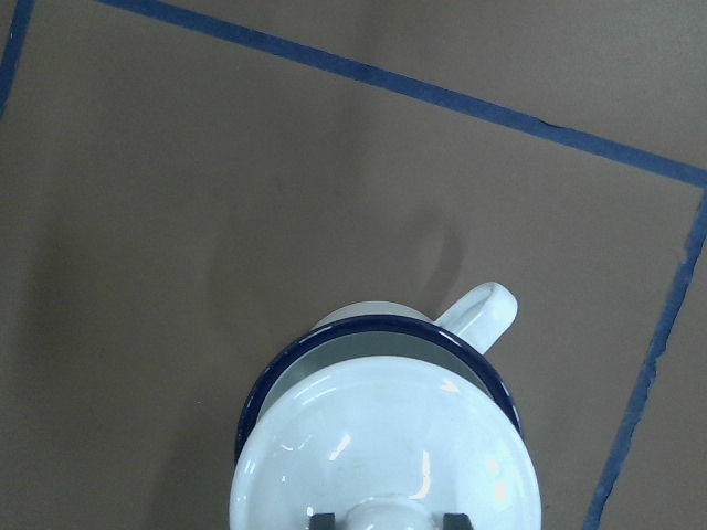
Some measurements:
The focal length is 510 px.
Not the pixel distance, the real one: how far is the round white lid located at 382,448 from pixel 337,154?
Answer: I'd say 18.0 cm.
How far does pixel 20,487 lie from the point of view of this shot?
Answer: Pixel 20,487 sits about 29.3 cm away.
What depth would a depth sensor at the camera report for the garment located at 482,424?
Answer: I'd need a view that shows the garment, and this one doesn't.
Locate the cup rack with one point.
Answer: I don't see the cup rack anywhere in the frame.
